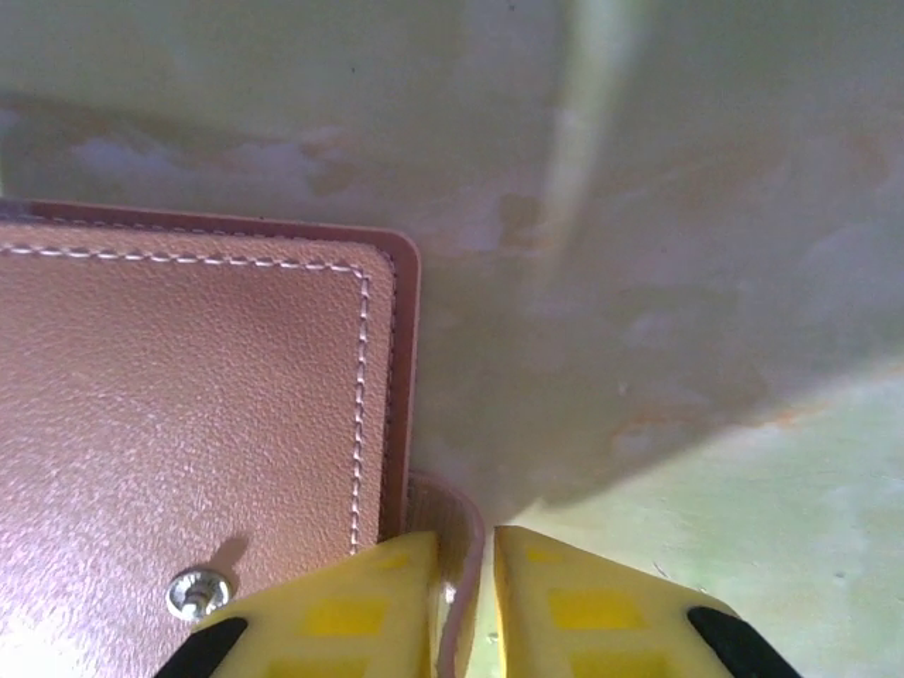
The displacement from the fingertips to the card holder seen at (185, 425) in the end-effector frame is 1.6in to the left, 1.0in up and 0.0in back.
